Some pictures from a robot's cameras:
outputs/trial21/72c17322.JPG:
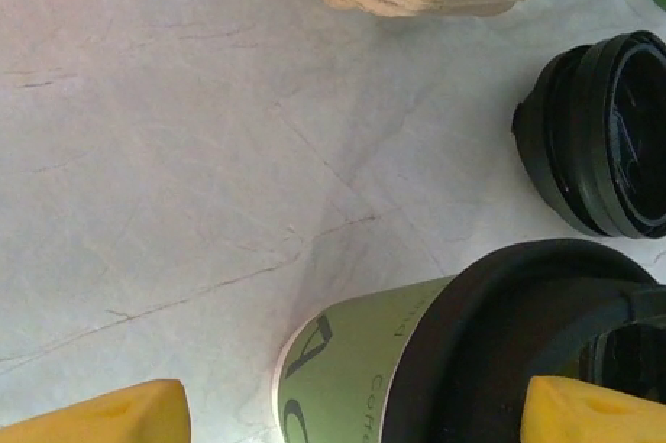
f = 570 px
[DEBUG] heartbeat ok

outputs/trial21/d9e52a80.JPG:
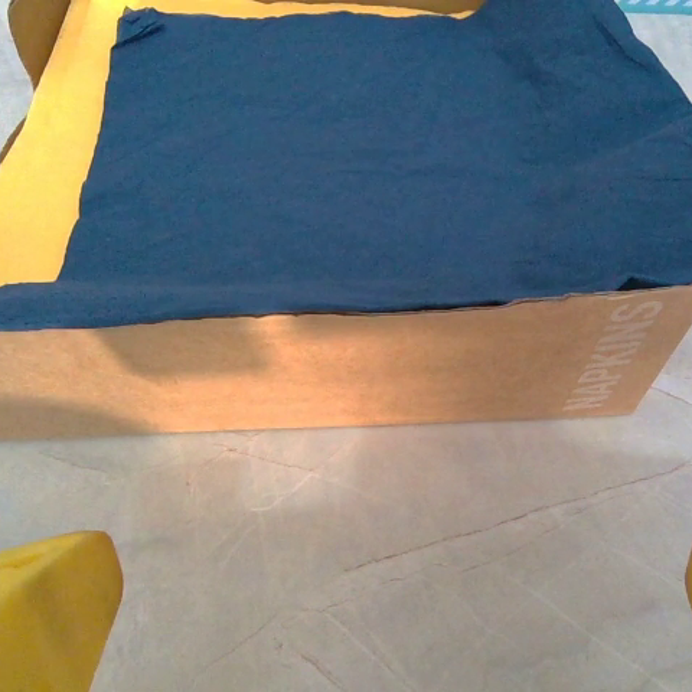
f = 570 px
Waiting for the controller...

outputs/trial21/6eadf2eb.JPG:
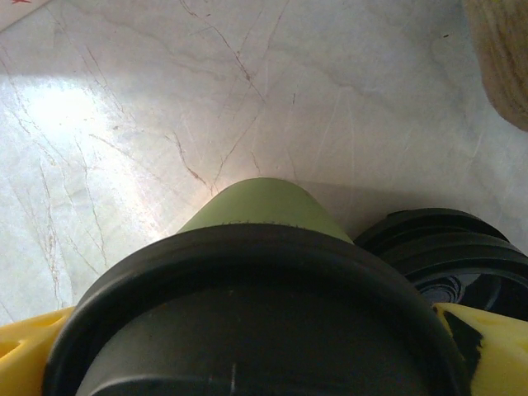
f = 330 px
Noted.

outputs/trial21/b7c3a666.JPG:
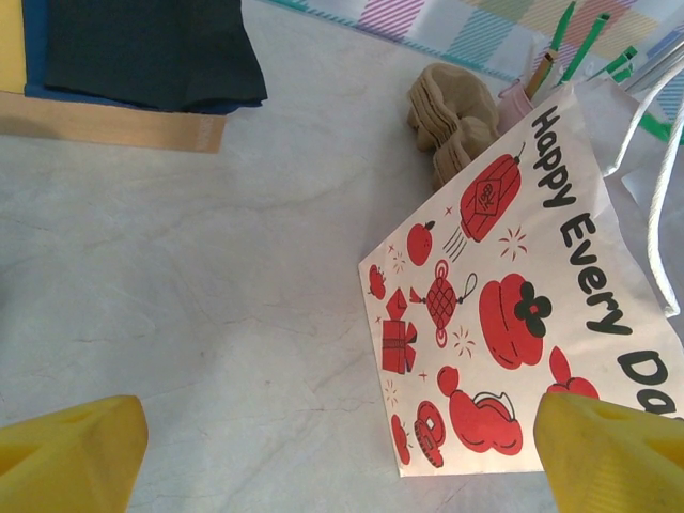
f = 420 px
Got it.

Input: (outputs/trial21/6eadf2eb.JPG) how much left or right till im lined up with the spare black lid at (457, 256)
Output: Maybe 7.1 cm to the right.
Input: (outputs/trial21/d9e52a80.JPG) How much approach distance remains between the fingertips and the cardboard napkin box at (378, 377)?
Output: 5.6 cm.
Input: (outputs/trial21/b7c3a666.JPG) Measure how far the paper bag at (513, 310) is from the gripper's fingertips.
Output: The fingertips are 18.9 cm from the paper bag at (513, 310).
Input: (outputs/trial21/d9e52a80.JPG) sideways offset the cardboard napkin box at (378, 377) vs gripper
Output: That's 0.5 cm to the left.
